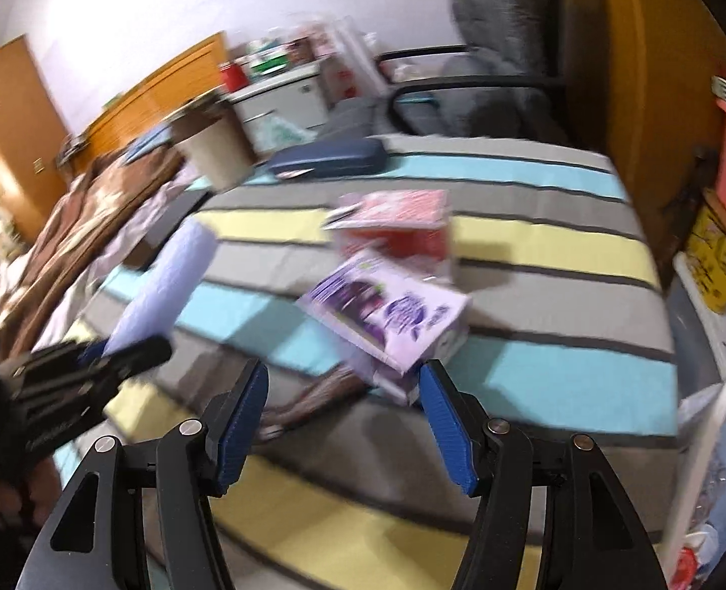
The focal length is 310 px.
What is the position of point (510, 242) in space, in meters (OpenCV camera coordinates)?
(0.107, -0.037, 0.203)

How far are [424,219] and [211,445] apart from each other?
0.470ft

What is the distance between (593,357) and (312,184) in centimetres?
30.7

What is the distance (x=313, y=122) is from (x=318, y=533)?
840 mm

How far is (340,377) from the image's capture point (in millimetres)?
159

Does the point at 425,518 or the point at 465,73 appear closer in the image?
the point at 425,518

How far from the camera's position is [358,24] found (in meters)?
0.781

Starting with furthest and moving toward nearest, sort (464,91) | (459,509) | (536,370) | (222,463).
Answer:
(464,91), (536,370), (459,509), (222,463)

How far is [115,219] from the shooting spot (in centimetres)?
60.2

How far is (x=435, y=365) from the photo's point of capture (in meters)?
0.109

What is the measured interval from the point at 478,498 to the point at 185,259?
202mm

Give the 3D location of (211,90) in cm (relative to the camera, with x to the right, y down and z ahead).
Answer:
(-18.6, -25.9, 29.3)

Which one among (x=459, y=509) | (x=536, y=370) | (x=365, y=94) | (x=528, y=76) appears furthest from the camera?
(x=365, y=94)

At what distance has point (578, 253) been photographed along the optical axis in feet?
0.591

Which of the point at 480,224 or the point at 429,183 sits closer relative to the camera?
the point at 480,224

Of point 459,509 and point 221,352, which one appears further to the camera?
point 221,352

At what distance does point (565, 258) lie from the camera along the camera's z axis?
181mm

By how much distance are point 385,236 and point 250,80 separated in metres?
0.880

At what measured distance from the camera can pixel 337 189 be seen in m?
0.302

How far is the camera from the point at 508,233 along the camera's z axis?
0.686ft

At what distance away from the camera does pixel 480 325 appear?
0.168 metres

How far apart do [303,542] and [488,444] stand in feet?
0.352

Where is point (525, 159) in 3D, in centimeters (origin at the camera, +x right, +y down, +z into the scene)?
(17.2, -13.9, 26.8)
